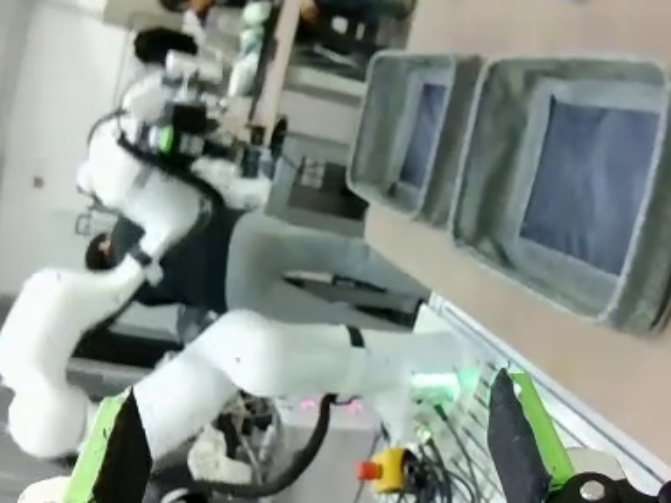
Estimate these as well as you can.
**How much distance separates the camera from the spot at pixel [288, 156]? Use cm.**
239.8 cm or so.

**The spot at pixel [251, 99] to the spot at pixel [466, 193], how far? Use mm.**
Close to 1967 mm.

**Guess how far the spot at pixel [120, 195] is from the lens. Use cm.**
94.1 cm from the camera.

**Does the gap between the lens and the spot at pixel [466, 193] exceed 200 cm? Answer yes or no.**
no

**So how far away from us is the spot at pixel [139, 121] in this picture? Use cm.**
The spot at pixel [139, 121] sits about 85.6 cm away.

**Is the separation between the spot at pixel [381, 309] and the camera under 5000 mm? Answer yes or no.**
yes

